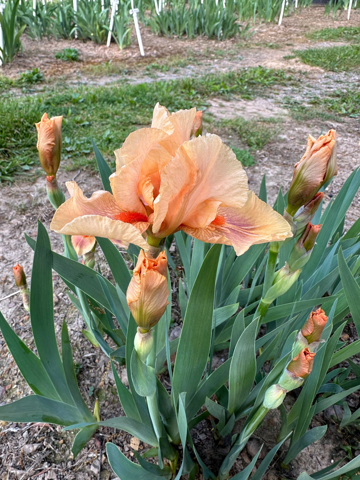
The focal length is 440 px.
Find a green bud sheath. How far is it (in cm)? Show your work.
Pixel: (54, 192)
Edge pixels: (49, 176), (58, 208)
Size in the image = √((58 − 49)² + (208 − 176)²) = 33 px
True size ≈ 2.4 cm
Distance = focal length × true size / size in the image = 440 × 2.4 / 33 = 32.0 cm
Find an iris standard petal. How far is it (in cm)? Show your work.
Pixel: (198, 185)
Edge pixels: (153, 231), (231, 149)
Size in the image = √((231 − 153)² + (231 − 149)²) = 113 px
True size ≈ 5.9 cm
Distance = focal length × true size / size in the image = 440 × 5.9 / 113 = 23.0 cm
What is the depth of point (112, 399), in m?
0.405
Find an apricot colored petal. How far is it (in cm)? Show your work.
Pixel: (244, 225)
Edge pixels: (186, 232), (286, 222)
Size in the image = √((286 − 186)² + (232 − 222)²) = 100 px
True size ≈ 5.7 cm
Distance = focal length × true size / size in the image = 440 × 5.7 / 100 = 25.1 cm
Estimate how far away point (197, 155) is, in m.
0.223
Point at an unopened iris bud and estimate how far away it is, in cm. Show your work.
Pixel: (312, 170)
Edge pixels: (289, 213), (333, 130)
Size in the image = √((333 − 289)² + (213 − 130)²) = 94 px
True size ≈ 5.4 cm
Distance = focal length × true size / size in the image = 440 × 5.4 / 94 = 25.3 cm
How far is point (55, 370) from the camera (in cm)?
31.6
